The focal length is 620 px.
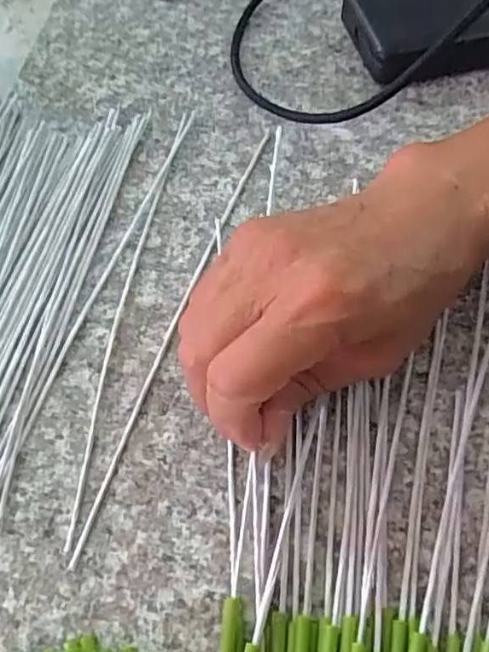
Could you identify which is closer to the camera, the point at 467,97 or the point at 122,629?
the point at 122,629

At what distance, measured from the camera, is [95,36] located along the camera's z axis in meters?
0.409

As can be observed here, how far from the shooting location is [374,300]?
0.212 m

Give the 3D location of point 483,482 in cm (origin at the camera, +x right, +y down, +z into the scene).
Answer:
(9.7, 6.4, 25.7)

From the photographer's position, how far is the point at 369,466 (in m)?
0.260

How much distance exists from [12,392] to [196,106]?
20.1cm

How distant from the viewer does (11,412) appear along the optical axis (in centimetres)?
27.6

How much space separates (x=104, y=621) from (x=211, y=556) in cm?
4.6

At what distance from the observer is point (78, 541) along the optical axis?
0.813ft

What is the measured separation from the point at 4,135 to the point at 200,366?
21.6 cm

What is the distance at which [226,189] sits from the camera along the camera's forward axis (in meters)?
0.339

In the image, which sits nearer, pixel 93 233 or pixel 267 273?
pixel 267 273

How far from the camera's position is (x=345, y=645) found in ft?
0.729

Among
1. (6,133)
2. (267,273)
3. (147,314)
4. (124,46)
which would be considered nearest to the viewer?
(267,273)

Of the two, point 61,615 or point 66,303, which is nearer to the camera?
point 61,615

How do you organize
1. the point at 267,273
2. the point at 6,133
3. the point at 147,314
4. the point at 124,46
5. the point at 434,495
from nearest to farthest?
1. the point at 267,273
2. the point at 434,495
3. the point at 147,314
4. the point at 6,133
5. the point at 124,46

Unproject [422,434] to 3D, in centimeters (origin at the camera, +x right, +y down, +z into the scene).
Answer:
(7.6, 4.6, 26.8)

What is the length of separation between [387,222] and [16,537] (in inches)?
7.58

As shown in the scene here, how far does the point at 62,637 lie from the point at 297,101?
0.307 meters

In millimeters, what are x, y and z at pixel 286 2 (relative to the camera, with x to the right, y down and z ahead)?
(28, -220, 422)

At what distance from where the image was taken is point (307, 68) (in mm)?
385

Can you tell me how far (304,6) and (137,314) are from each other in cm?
25.6

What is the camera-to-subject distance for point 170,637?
0.756 feet
